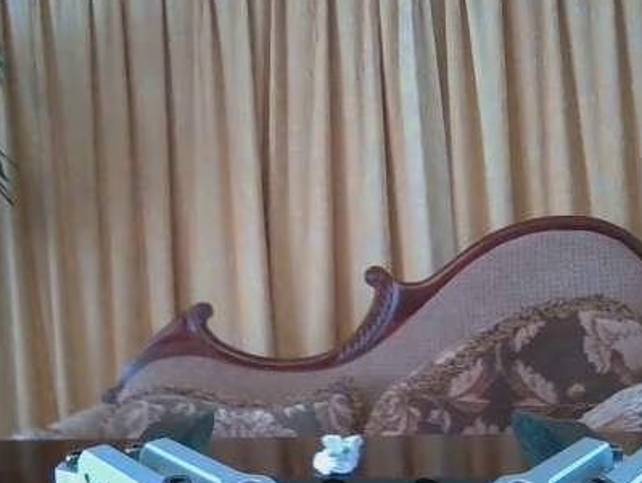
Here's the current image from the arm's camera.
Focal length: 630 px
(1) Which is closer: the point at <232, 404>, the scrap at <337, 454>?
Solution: The scrap at <337, 454>, by the look of it.
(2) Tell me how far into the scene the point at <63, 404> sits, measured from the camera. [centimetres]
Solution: The camera is 256 cm from the point at <63, 404>.
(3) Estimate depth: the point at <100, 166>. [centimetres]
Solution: That's 261 cm.
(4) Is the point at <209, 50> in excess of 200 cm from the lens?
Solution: yes
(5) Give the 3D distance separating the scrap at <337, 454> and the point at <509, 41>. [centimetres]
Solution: approx 212 cm
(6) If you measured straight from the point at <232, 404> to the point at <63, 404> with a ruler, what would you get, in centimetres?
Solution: Straight line: 120 cm.
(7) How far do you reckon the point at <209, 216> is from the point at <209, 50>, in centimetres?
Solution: ~65 cm
